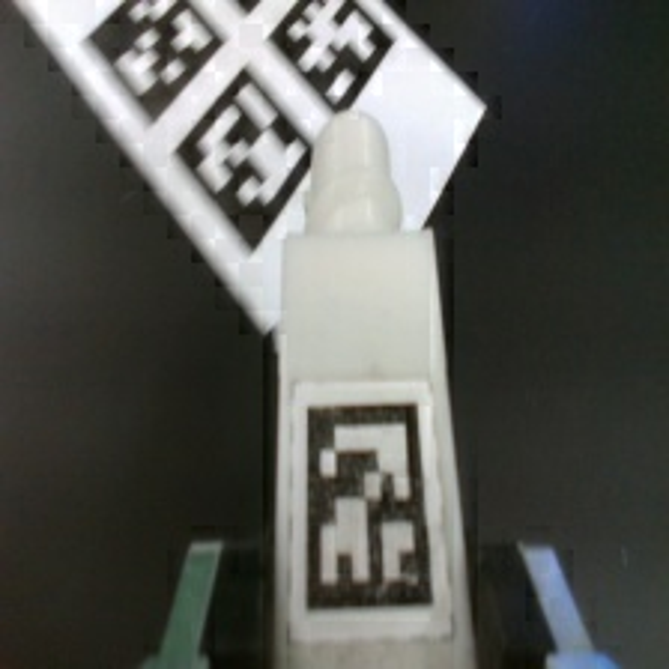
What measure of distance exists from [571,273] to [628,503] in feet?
0.203

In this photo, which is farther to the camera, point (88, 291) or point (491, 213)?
point (491, 213)

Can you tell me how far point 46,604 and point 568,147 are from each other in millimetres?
255

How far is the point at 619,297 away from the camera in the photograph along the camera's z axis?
0.219m

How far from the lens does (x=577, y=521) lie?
18.7 cm

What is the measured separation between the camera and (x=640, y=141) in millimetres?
249

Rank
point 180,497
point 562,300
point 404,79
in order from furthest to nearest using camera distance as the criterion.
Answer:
point 404,79 → point 562,300 → point 180,497

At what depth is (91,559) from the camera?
0.167m

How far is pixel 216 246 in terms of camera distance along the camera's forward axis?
207 mm

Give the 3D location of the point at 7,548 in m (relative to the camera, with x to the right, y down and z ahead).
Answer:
(-0.117, 0.043, 0.166)

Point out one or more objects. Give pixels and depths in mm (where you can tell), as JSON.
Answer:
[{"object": "marker board", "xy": [270, 120], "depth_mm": 229}, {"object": "white leg", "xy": [365, 389]}]

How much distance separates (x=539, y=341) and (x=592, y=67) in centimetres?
11.4

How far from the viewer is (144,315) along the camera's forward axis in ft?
0.640

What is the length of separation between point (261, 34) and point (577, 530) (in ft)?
0.644

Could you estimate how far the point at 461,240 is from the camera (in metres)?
0.219

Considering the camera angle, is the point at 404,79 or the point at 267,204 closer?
the point at 267,204

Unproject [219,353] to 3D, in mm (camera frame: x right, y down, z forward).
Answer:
(-49, 6, 193)

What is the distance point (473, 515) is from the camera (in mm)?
184
